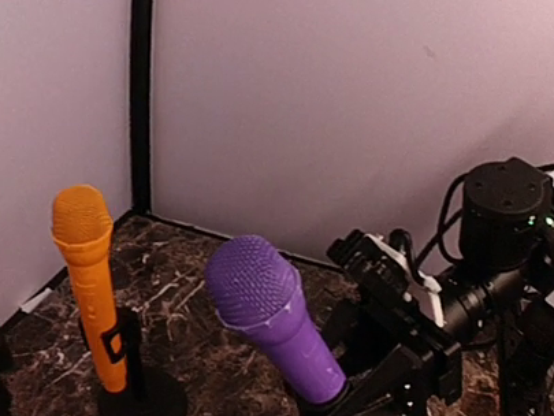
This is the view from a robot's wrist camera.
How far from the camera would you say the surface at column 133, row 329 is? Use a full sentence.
The range from the camera to the surface at column 133, row 329 is 455 mm.
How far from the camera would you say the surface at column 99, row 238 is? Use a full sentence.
The range from the camera to the surface at column 99, row 238 is 336 mm.
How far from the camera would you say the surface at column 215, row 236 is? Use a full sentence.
The range from the camera to the surface at column 215, row 236 is 899 mm.
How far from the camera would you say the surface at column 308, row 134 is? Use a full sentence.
The range from the camera to the surface at column 308, row 134 is 806 mm.
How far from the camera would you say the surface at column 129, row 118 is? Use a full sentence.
The range from the camera to the surface at column 129, row 118 is 871 mm.
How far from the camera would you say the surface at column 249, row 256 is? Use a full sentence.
The range from the camera to the surface at column 249, row 256 is 246 mm.
